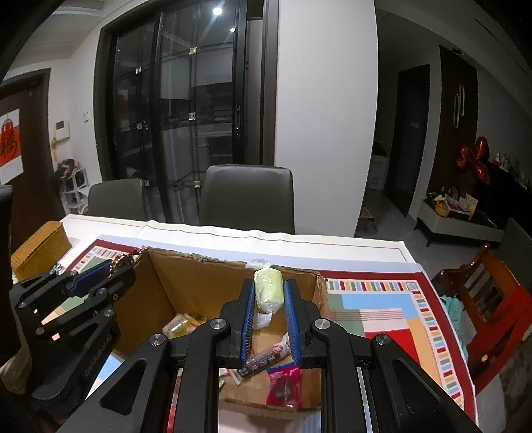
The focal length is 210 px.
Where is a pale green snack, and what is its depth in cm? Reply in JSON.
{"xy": [268, 280], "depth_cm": 12.1}
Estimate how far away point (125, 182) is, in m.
0.67
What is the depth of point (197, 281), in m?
0.25
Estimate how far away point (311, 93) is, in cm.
93.5
